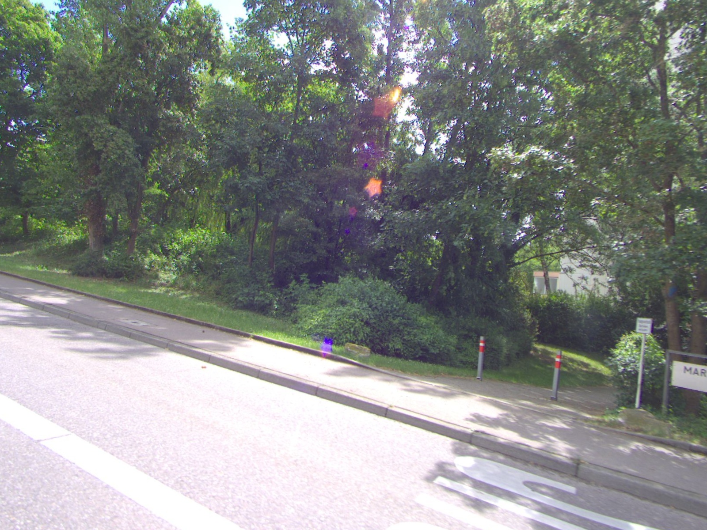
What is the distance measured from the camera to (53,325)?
7685 mm

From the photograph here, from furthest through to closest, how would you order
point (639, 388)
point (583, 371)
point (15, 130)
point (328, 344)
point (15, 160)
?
1. point (15, 160)
2. point (15, 130)
3. point (583, 371)
4. point (328, 344)
5. point (639, 388)

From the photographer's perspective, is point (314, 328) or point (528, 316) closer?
point (314, 328)

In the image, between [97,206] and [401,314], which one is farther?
[97,206]

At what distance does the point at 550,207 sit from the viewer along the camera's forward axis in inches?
533

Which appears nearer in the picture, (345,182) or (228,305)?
(228,305)

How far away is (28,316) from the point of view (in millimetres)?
8251

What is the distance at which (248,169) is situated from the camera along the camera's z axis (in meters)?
15.1

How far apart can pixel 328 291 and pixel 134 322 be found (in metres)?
6.82

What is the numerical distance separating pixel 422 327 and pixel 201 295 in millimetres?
8805

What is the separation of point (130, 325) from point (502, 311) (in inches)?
490

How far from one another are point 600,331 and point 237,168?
67.0 ft

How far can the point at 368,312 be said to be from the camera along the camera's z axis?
415 inches

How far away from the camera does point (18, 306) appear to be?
9129 mm

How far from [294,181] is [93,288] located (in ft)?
23.7

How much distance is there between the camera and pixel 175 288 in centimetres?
1668

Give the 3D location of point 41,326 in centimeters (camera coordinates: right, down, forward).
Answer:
(-555, 106, 749)

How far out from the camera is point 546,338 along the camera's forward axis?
2497 cm

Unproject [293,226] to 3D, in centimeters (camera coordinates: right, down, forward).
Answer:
(-200, -124, 1451)

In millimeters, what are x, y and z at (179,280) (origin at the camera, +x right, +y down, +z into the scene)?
(-7009, 595, 17229)

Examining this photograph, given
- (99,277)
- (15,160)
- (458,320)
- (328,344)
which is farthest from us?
(15,160)

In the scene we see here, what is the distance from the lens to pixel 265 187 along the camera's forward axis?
46.2 ft

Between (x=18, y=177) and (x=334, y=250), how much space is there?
19998 mm
